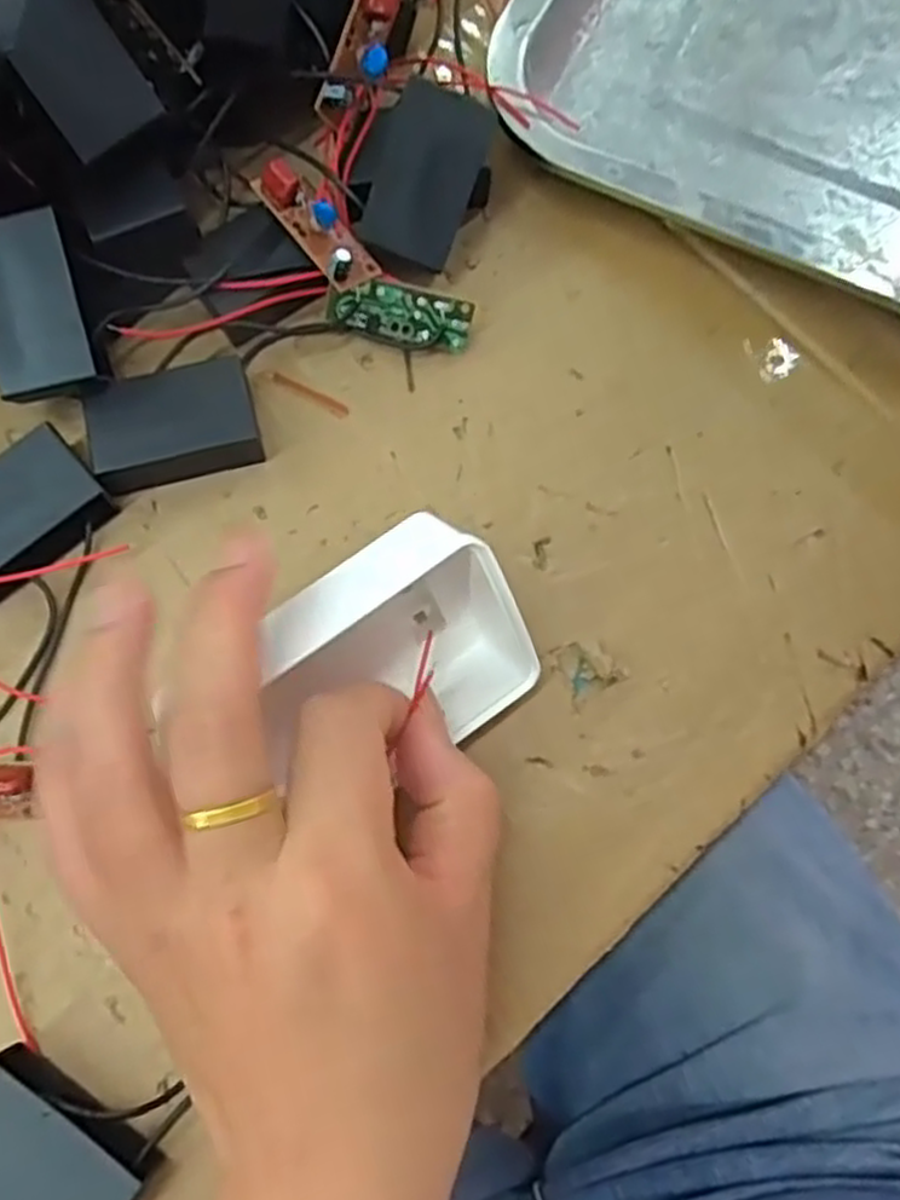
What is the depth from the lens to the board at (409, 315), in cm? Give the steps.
Opposite edges: (330, 297), (469, 334)
Actual size across the line of sight ≈ 4.4 cm
Size in the image = √((469 - 330)² + (334 - 297)²) = 144 px
Focal length ≈ 870 px
Depth = focal length × actual size / size in the image = 870 × 4.4 / 144 = 26.6 cm
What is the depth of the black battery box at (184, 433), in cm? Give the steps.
Opposite edges: (87, 444), (254, 405)
Actual size across the line of sight ≈ 5.1 cm
Size in the image = √((254 - 87)² + (444 - 405)²) = 171 px
Depth = focal length × actual size / size in the image = 870 × 5.1 / 171 = 25.9 cm
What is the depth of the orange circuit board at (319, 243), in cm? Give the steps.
Opposite edges: (263, 166), (361, 282)
Actual size across the line of sight ≈ 4.5 cm
Size in the image = √((361 - 263)² + (282 - 166)²) = 152 px
Depth = focal length × actual size / size in the image = 870 × 4.5 / 152 = 25.8 cm
